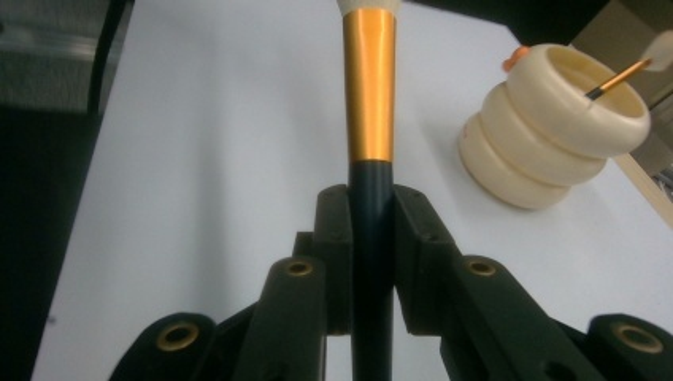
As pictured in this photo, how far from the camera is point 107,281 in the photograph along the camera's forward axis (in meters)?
0.164

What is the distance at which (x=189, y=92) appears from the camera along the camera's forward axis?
251mm

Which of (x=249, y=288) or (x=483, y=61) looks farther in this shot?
(x=483, y=61)

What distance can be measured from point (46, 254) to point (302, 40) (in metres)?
0.266

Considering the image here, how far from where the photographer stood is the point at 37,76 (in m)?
1.009

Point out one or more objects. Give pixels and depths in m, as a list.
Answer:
- handle (370, 215): 0.094 m
- holder (554, 143): 0.235 m
- gold ferrule (369, 96): 0.091 m

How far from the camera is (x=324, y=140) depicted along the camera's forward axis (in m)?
0.265

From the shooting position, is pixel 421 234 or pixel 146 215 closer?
pixel 421 234

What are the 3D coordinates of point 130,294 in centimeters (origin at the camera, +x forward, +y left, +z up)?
(16.5, 9.8, -5.0)

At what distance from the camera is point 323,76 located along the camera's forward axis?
311 millimetres

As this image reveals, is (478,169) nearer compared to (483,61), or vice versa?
(478,169)

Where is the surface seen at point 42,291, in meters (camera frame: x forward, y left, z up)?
(0.163, 0.140, -0.048)

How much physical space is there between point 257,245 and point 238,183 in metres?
0.044

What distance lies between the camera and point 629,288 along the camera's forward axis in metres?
0.274

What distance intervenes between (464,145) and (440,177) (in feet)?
0.119

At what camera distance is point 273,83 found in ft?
0.935

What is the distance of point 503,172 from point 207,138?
220mm

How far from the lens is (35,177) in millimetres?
245
